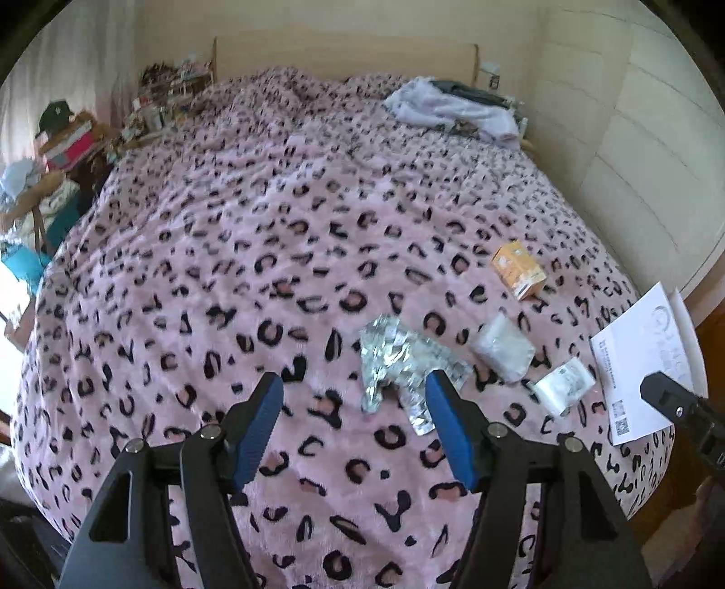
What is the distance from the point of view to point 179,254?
39.6 cm

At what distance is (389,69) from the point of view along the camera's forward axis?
3.976 ft

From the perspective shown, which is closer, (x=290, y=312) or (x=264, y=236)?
(x=290, y=312)

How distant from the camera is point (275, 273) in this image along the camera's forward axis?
384mm

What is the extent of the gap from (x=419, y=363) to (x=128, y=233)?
1.941 feet

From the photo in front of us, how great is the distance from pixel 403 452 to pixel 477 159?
0.81m

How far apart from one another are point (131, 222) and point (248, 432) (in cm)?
62.9

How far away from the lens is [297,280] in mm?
376

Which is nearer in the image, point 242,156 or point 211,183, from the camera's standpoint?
point 211,183

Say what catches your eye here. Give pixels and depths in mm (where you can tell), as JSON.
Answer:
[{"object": "white pouch", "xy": [503, 347], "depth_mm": 309}, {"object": "cream wall", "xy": [635, 159]}, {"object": "label", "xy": [564, 385], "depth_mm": 281}, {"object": "orange box", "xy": [519, 270], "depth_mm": 360}, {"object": "crumpled silver foil packet", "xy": [399, 358], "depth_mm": 288}, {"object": "white cardboard box", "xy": [644, 363]}]

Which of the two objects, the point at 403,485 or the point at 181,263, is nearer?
the point at 403,485

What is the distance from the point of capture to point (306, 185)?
0.49 meters

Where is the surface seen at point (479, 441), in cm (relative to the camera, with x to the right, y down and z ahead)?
(3.7, 4.2, 7.0)

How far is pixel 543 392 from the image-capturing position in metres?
0.29

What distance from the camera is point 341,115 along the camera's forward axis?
2.662 feet

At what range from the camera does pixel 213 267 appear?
387 mm

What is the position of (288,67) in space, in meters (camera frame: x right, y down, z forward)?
(-0.283, -1.011, 0.856)

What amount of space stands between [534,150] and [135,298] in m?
2.03
